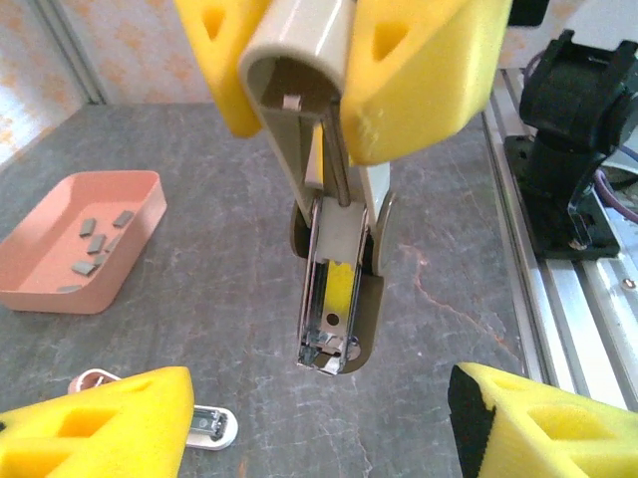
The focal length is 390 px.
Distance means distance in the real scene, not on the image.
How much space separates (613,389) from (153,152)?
59.6cm

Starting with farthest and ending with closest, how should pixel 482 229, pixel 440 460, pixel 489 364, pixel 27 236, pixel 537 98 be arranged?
pixel 27 236
pixel 482 229
pixel 537 98
pixel 489 364
pixel 440 460

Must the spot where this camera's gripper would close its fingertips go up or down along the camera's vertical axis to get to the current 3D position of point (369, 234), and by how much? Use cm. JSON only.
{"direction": "up", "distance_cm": 3.6}

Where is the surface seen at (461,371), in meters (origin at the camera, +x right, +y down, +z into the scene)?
(0.032, 0.029, 0.085)

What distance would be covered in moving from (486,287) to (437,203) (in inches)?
4.70

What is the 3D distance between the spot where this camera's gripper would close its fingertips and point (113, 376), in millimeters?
229

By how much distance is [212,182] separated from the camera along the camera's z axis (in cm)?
50.9

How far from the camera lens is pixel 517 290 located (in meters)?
0.341

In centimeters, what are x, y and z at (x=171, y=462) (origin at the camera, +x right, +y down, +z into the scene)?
(-3.1, 4.8, 8.4)

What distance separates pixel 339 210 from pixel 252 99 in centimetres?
4.7

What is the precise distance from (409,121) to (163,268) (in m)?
0.388

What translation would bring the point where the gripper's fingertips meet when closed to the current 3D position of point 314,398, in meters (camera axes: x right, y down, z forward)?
(-0.001, 0.085, 0.201)

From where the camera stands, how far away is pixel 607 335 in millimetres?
303

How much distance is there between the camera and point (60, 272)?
0.419m

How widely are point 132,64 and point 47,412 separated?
82.2 centimetres

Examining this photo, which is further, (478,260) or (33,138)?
(33,138)

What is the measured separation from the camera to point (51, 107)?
0.713 m

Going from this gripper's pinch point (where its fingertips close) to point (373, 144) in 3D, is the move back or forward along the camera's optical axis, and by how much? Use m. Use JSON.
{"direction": "back", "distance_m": 0.028}

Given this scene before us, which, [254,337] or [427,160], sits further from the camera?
[427,160]

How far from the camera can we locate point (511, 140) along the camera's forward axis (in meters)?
0.489

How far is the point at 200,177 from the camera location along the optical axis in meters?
0.520

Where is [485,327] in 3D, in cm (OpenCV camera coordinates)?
(14.1, 7.1, 32.0)

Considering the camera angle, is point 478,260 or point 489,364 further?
point 478,260

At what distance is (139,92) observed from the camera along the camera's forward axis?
78.4 centimetres

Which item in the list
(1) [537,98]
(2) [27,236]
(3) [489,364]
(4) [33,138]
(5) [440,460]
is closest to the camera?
(5) [440,460]

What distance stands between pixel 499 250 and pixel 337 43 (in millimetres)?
361

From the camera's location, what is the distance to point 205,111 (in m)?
0.659
